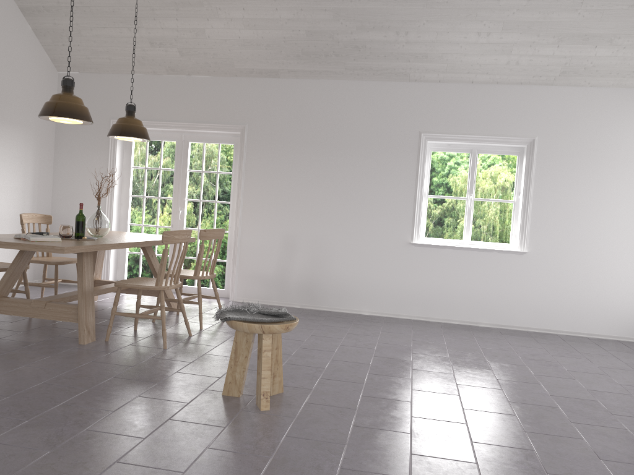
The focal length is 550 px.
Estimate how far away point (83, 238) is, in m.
4.603
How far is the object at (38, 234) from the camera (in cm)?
420.6
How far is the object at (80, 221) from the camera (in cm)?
467.5
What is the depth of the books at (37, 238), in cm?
420.4
